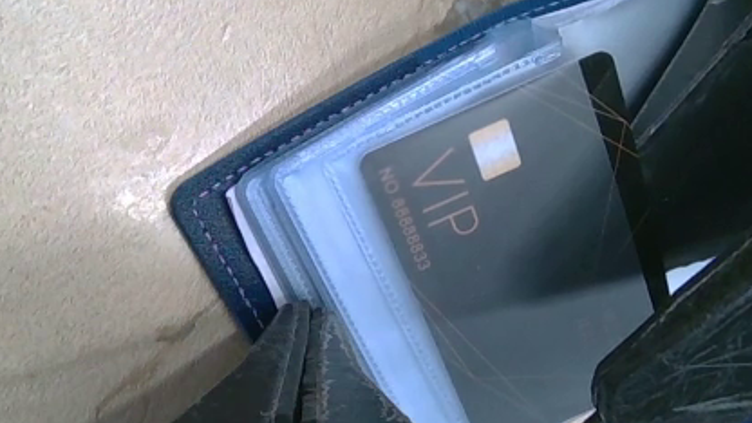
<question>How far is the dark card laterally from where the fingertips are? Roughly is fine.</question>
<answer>Right 0.04 m.</answer>
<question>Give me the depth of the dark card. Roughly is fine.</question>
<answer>0.14 m.</answer>
